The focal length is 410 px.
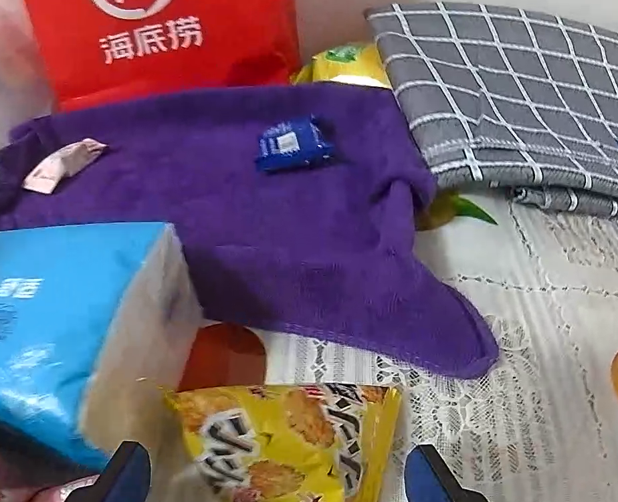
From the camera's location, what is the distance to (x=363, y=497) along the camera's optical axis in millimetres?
109

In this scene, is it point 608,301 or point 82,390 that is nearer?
point 82,390

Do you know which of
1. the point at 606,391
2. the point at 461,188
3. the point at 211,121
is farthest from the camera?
the point at 211,121

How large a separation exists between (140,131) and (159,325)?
0.252 meters

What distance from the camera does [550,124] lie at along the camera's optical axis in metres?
0.273

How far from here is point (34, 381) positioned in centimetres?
9.7

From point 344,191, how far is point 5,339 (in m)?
0.197

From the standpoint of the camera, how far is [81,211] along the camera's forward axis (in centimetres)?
25.9

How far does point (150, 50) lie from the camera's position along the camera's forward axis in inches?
12.15

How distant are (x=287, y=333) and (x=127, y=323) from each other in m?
0.075

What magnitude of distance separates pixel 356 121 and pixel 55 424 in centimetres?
26.3

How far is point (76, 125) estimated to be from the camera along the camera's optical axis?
1.116ft

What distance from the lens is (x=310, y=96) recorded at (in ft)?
1.030

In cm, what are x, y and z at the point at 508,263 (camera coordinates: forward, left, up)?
(20.9, -11.0, -0.2)

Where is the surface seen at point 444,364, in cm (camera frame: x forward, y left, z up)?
(15.7, -5.6, -4.4)

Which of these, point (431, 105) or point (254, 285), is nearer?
point (254, 285)

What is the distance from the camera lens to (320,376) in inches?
6.30

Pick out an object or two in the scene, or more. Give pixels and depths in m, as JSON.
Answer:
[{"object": "folded grey checked cloth", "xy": [551, 107], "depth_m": 0.287}, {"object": "yellow triangular chip bag", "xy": [297, 462], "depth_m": 0.096}]
